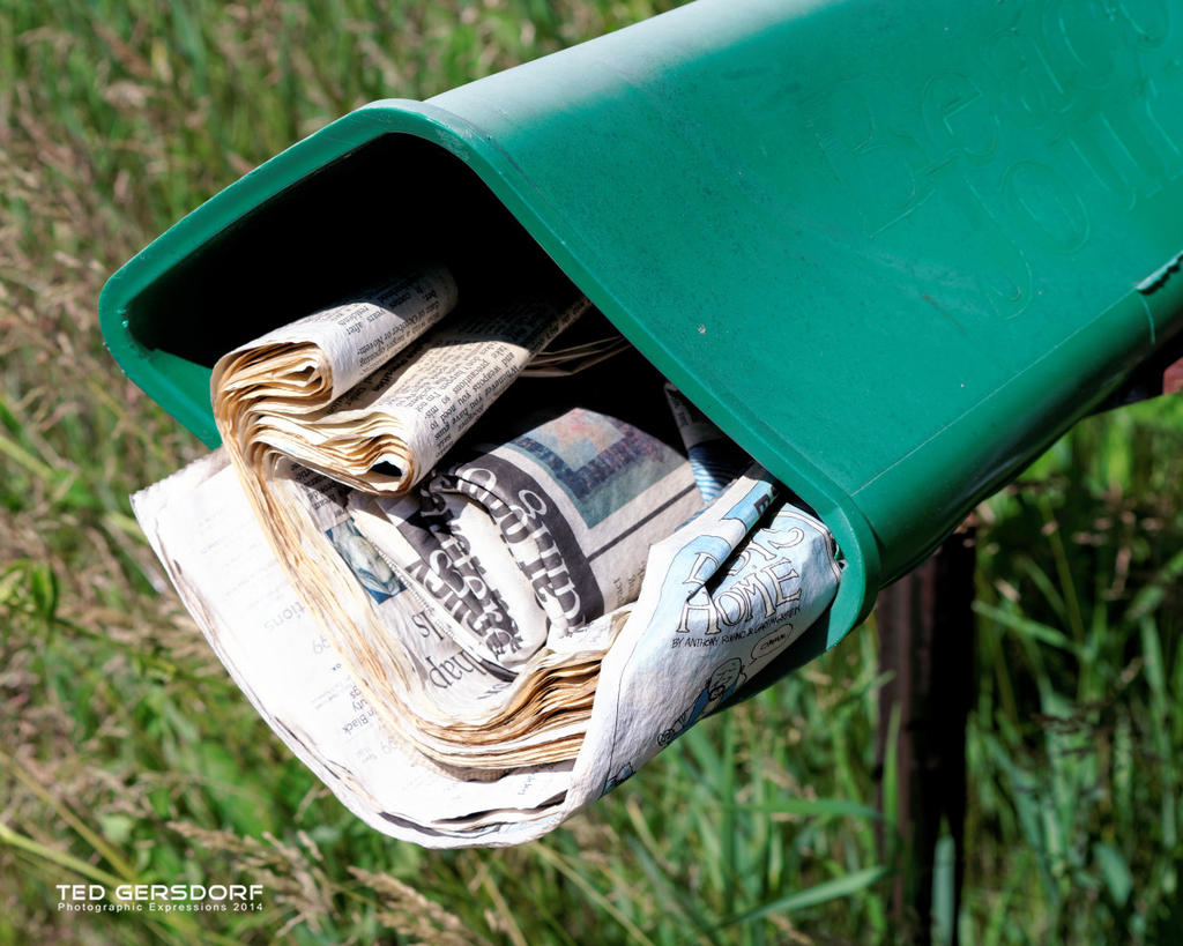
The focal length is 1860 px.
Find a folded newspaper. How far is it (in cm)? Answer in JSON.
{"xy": [474, 559], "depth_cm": 51.0}
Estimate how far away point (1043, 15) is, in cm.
58.9
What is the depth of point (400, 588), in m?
0.524
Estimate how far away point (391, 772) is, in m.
0.498
